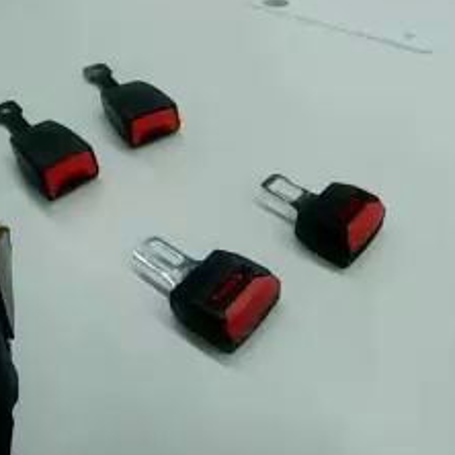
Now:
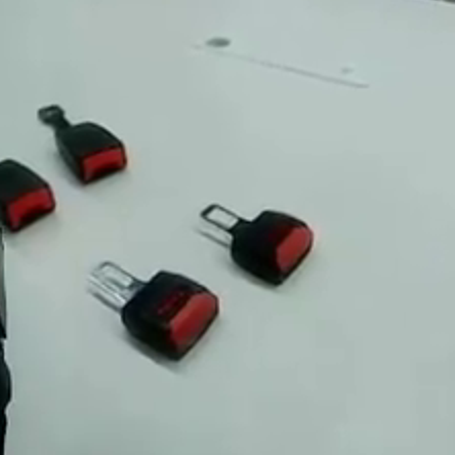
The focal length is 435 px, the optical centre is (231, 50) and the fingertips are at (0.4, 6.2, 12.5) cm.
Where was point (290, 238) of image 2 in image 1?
[361, 215]
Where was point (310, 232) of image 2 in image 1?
[382, 208]
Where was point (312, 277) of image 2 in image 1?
[383, 259]
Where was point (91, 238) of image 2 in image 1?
[138, 208]
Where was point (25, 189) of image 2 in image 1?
[66, 153]
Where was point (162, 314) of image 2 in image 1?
[217, 301]
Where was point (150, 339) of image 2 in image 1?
[200, 327]
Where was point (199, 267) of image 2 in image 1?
[259, 245]
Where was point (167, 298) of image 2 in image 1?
[223, 282]
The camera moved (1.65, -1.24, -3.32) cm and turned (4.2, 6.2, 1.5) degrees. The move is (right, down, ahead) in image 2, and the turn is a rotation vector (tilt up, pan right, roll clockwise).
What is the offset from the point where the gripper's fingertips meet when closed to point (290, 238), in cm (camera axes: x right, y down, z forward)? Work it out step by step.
In image 1: (361, 215)
Lens distortion: too large to triangulate
Estimated depth ≈ 29.5 cm
Right of the camera ≈ 4.3 cm
Down from the camera ≈ 13.8 cm
From the fingertips = (right, down, depth) - fingertips = (4.3, 13.8, 29.5) - (0.4, 6.2, 12.5) = (3.9, 7.6, 17.0) cm
Would the fingertips close on that exact spot? no
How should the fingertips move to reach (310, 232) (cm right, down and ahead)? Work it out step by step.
In image 1: (382, 208)
Lens distortion: too large to triangulate
Estimated depth ≈ 31.2 cm
Right of the camera ≈ 6.1 cm
Down from the camera ≈ 14.1 cm
From the fingertips = (right, down, depth) - fingertips = (6.1, 14.1, 31.2) - (0.4, 6.2, 12.5) = (5.7, 7.9, 18.7) cm
Would the fingertips close on that exact spot? no
